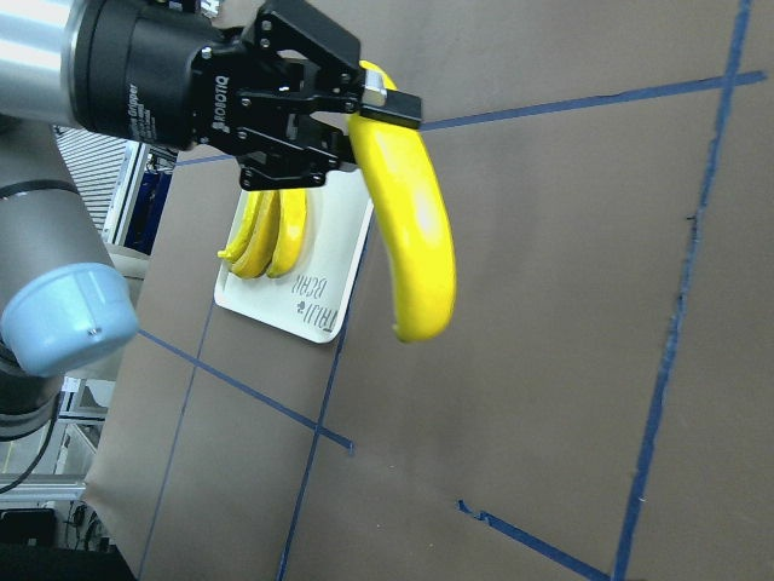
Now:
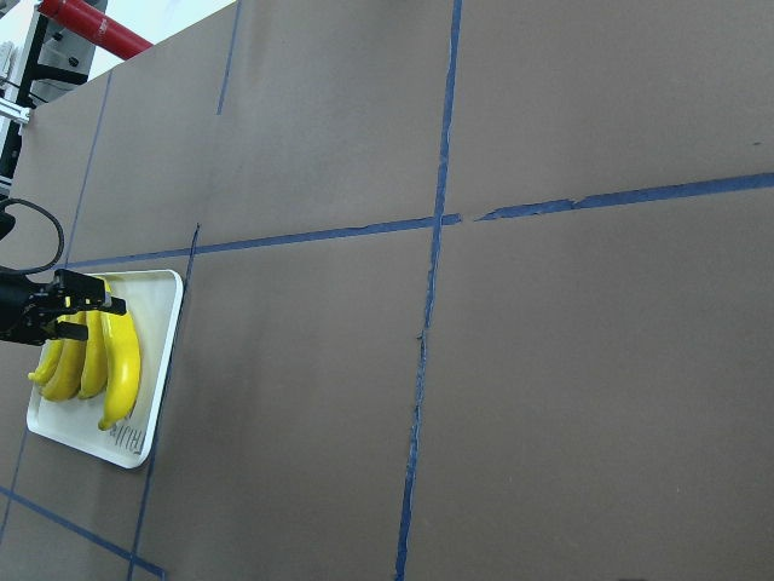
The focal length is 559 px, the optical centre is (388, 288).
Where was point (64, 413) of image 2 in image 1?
[251, 290]
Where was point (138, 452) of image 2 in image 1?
[328, 329]
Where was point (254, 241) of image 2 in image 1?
[469, 118]
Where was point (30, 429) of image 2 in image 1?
[217, 303]
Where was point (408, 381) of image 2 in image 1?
[670, 267]
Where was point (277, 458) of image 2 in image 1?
[488, 342]
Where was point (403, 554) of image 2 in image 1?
[649, 454]
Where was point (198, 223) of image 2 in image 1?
hidden
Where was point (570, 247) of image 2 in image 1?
out of view
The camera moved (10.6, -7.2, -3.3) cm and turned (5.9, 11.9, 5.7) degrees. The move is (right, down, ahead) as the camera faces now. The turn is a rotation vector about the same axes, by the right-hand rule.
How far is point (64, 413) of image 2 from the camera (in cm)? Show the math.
Same point in image 1: (251, 290)
Lens distortion: small
With the camera's turn undone = (251, 290) rotated by (-5.9, -11.9, -5.7) degrees = (122, 371)
Parallax in x = 122 - 64 = 58 px
Pixels from centre = 122 - 388 = -266 px
Depth = (focal length * move right - pixels from centre * move ahead) / parallax = (559 * 10.6 - (-266) * (-3.3)) / 58 = (5925.4 - 877.8) / 58 = 5047.6 / 58 = 87.0 cm
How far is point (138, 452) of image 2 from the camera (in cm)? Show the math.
Same point in image 1: (328, 329)
Lens distortion: small
With the camera's turn undone = (328, 329) rotated by (-5.9, -11.9, -5.7) degrees = (212, 403)
Parallax in x = 212 - 138 = 74 px
Pixels from centre = 212 - 388 = -176 px
Depth = (focal length * move right - pixels from centre * move ahead) / parallax = (559 * 10.6 - (-176) * (-3.3)) / 74 = (5925.4 - 580.8) / 74 = 5344.6 / 74 = 72.2 cm
